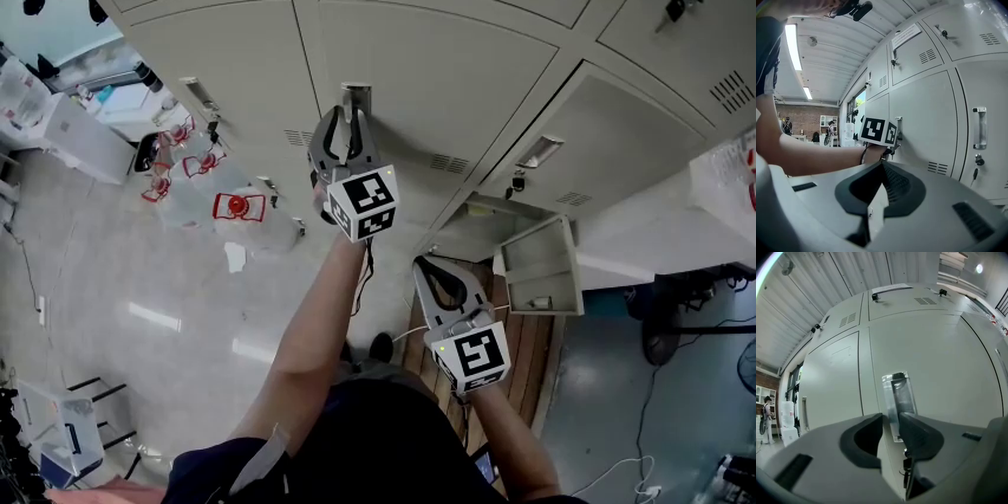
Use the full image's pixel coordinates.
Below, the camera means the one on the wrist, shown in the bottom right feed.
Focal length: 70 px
nearest to cam (the surface at 853,334|the handle at 898,392):
handle at 898,392
viewer distance to the surface at 919,335 (centimeters):
12.8
depth to the surface at 880,434 (centimeters):
10.3
the surface at 884,325 compared to the surface at 939,341, nearer:
surface at 939,341
closer to viewer the surface at 919,425 vs the surface at 856,342:
surface at 919,425
